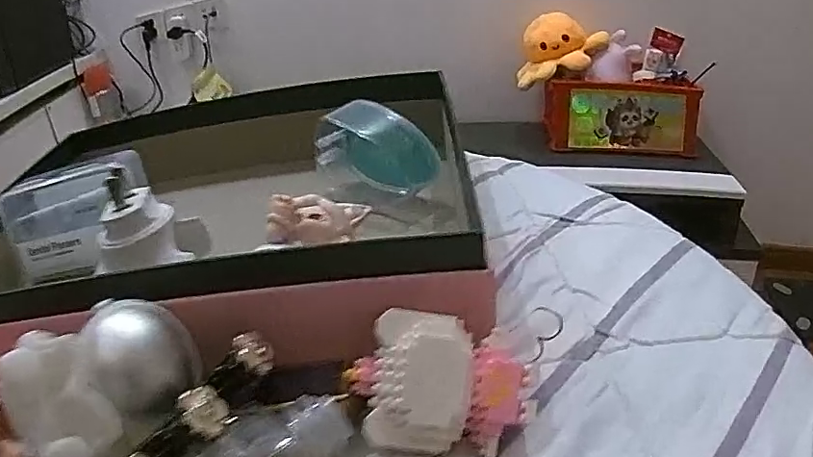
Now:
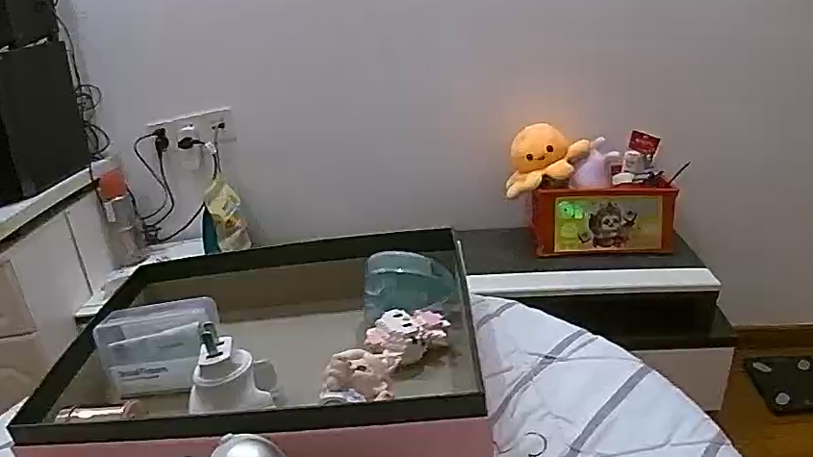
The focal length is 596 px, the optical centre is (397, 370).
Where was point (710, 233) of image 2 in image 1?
[734, 142]
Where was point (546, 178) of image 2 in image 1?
[561, 68]
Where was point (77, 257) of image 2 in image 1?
hidden
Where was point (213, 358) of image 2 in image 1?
[120, 211]
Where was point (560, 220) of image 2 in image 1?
[575, 114]
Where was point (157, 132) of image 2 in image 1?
[144, 23]
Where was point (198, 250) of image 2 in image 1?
hidden
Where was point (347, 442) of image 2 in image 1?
[277, 306]
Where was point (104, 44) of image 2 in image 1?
out of view
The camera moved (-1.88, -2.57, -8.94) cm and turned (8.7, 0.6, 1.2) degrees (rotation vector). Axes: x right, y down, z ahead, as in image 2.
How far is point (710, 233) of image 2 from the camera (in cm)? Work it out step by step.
Same point in image 1: (734, 142)
Lens distortion: too large to triangulate
Estimated depth ~ 143.1 cm
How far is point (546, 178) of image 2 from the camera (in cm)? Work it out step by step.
Same point in image 1: (561, 68)
Lens distortion: too large to triangulate
Estimated depth ~ 122.4 cm
